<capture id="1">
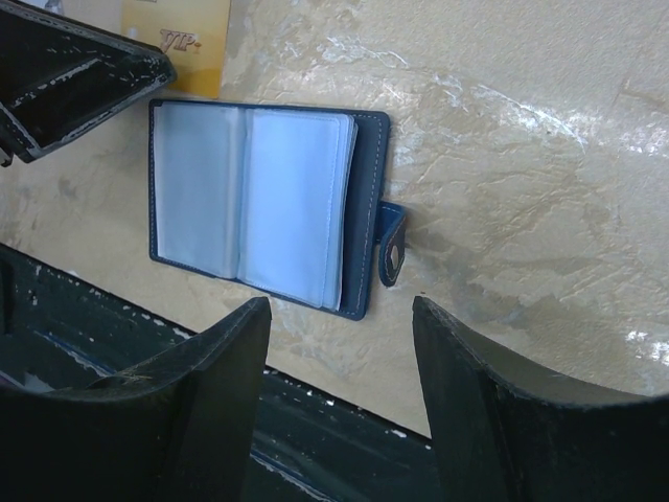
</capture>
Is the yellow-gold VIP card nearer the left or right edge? left
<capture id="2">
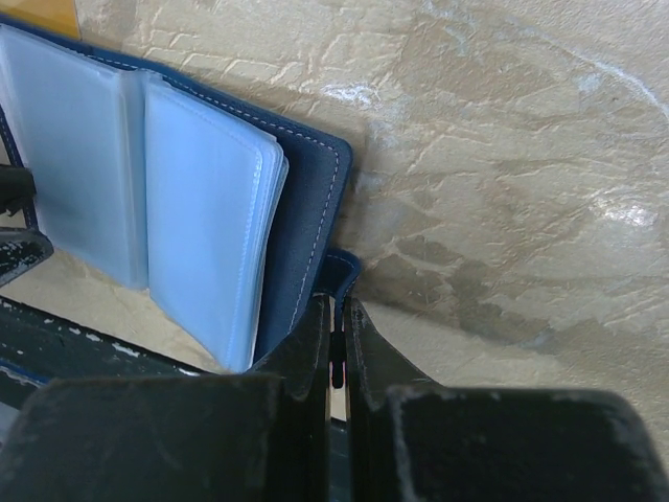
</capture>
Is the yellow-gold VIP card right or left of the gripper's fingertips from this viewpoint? left
